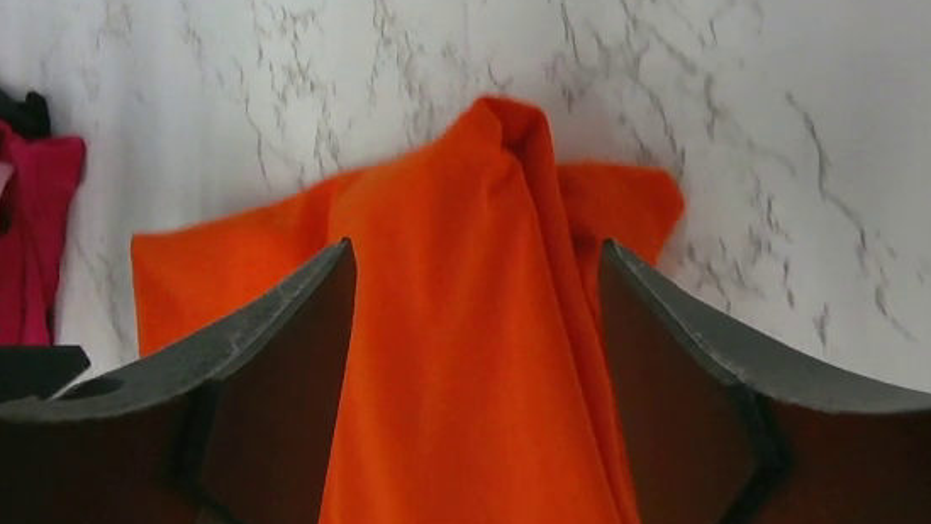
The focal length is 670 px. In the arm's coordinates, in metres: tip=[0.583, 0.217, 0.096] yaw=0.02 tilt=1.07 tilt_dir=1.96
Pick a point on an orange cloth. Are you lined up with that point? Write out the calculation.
Orange cloth: pixel (477, 462)
Going straight down, the gripper lands at: (557, 253)
Offset right in the image ≈ -0.021 m
Offset up in the image ≈ -0.057 m
Image right, in the arm's axes = (cos(yaw), sin(yaw)) = (cos(0.02), sin(0.02)) = (1.000, 0.020)
Image up, in the arm's axes = (-sin(yaw), cos(yaw)) = (-0.020, 1.000)
Move = offset right × image right + offset up × image up = -0.021 × (1.000, 0.020) + (-0.057) × (-0.020, 1.000) = (-0.020, -0.057) m
New position = tip + move = (0.583, 0.217) + (-0.020, -0.057) = (0.563, 0.160) m
Length of the move = √((-0.020)² + (-0.057)²) = 0.060 m
Lined up (within 0.02 m)? 0.060 ≥ 0.02, so no
